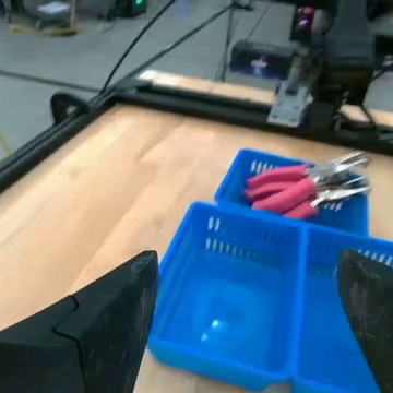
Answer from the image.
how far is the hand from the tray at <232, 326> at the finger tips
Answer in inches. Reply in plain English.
The tray at <232, 326> sits 8.6 inches from the gripper's fingertips.
